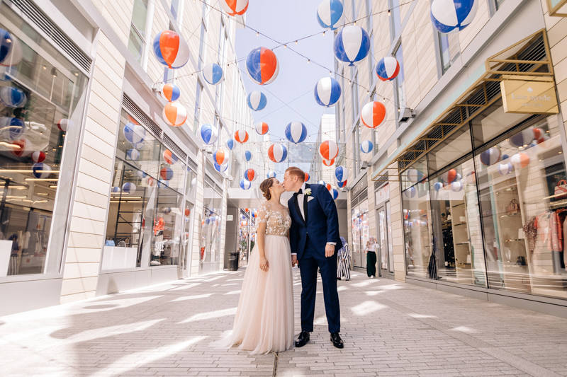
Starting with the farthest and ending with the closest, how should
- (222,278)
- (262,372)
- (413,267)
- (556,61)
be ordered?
(222,278) → (413,267) → (556,61) → (262,372)

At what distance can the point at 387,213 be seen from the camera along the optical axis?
13281mm

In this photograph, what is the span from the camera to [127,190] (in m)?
7.69

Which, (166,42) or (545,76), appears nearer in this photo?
(545,76)

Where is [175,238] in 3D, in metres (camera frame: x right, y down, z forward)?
(-3.89, 1.79, 11.19)

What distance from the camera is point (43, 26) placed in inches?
194

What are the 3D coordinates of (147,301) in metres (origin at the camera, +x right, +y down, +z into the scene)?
(-2.62, 2.18, 5.97)

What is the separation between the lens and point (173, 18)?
10625 mm

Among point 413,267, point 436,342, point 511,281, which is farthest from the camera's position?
point 413,267

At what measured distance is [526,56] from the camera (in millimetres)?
5164

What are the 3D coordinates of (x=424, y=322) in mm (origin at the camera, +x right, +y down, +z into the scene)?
(1857, 1777, 4102)

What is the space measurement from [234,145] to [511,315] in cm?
1192

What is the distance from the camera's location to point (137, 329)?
3.70 m

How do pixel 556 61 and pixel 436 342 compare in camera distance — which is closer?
pixel 436 342

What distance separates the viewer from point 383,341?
320 centimetres

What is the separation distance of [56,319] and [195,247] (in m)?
9.41

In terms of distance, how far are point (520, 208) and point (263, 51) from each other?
5.82 m

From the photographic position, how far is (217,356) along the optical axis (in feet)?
8.96

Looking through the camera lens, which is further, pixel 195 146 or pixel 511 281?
pixel 195 146

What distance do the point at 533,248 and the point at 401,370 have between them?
4.70 metres

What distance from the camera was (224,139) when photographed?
1920 cm

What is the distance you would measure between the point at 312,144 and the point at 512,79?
2044 centimetres

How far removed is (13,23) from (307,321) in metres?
5.62
